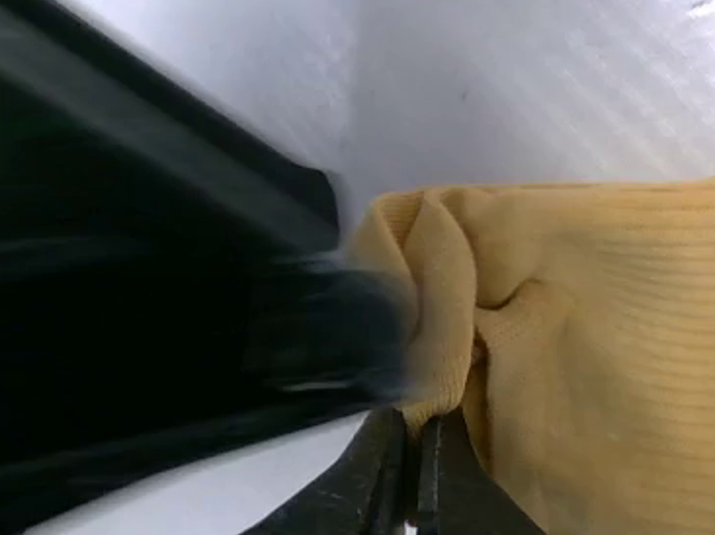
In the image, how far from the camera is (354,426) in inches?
7.27

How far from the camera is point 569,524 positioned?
0.448ft

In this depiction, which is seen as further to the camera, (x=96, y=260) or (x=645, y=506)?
(x=645, y=506)

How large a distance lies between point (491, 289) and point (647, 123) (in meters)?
0.043

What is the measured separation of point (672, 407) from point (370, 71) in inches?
3.81

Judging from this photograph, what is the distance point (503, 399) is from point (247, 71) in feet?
0.340

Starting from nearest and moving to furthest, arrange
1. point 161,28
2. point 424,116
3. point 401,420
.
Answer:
point 401,420
point 424,116
point 161,28

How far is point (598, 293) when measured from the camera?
0.435 ft

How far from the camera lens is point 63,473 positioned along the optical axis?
0.253 feet

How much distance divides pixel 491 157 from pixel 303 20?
0.186 feet

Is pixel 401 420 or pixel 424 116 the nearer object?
pixel 401 420

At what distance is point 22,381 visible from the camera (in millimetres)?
73

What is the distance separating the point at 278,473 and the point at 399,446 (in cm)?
9.3

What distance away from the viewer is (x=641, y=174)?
14.2 cm

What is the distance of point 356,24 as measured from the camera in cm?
17.4

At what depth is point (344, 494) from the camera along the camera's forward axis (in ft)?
0.308

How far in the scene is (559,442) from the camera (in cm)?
13.8

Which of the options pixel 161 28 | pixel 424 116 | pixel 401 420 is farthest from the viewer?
pixel 161 28

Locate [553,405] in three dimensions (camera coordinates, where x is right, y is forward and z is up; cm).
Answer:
(3.6, 13.8, -2.6)

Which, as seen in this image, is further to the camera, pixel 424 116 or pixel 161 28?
pixel 161 28

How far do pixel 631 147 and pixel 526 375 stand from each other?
48 mm

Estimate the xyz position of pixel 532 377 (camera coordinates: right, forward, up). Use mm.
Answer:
(32, 139, -20)

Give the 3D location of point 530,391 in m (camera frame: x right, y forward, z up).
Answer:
(0.032, 0.139, -0.023)
